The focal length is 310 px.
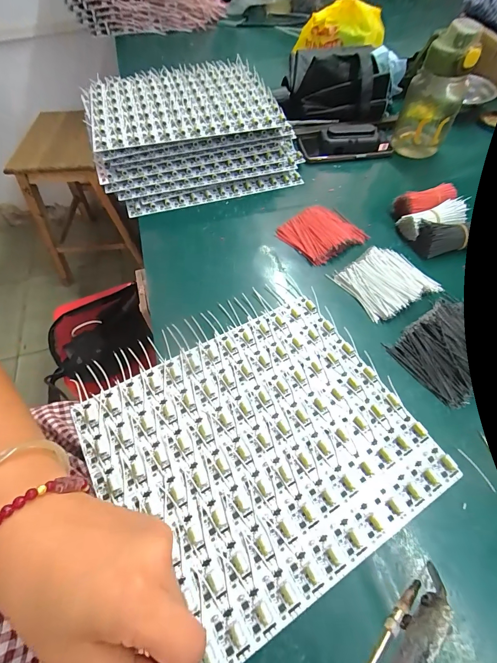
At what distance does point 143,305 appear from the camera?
17.92 inches

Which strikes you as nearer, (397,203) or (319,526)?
(319,526)

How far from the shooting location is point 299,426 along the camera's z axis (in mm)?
307

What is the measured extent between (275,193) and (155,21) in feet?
2.616

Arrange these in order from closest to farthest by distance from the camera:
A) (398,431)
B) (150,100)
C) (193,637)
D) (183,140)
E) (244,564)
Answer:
(193,637) → (244,564) → (398,431) → (183,140) → (150,100)

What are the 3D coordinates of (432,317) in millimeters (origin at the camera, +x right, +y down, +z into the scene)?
(210, -16, 359)

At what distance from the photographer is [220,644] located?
8.84 inches

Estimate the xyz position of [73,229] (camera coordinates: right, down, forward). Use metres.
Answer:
(-0.866, -0.506, 1.536)

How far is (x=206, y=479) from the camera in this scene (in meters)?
0.281

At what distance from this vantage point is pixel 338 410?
12.47 inches

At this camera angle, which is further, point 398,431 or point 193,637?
point 398,431

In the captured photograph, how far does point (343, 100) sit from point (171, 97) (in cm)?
30.9

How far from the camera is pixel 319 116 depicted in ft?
1.917

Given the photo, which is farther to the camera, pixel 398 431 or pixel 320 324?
pixel 320 324

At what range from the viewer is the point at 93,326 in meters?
0.683

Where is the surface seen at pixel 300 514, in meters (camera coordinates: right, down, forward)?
(0.045, 0.157, 0.268)

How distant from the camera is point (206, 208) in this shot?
0.491m

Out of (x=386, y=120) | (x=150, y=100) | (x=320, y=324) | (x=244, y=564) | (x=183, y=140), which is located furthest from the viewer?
(x=386, y=120)

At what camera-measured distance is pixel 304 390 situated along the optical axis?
327mm

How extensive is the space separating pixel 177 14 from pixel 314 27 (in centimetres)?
43.7

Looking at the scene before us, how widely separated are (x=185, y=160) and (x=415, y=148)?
0.402 meters

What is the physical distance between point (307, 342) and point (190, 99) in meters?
0.467

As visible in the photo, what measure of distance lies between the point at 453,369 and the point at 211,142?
0.452 m
